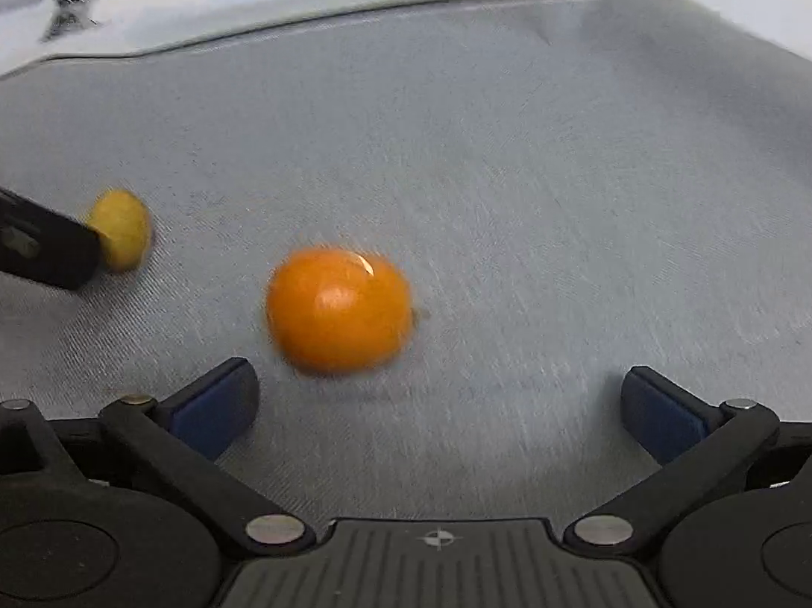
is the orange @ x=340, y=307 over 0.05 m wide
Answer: No
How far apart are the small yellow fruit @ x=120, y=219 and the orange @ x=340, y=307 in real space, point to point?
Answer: ~0.087 m
